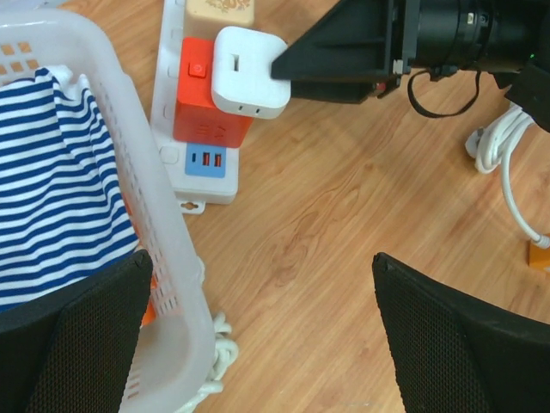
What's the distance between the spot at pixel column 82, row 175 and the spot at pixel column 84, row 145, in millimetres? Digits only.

22

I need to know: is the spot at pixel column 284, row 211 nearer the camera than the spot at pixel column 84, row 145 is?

No

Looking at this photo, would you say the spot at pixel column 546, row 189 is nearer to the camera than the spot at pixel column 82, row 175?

No

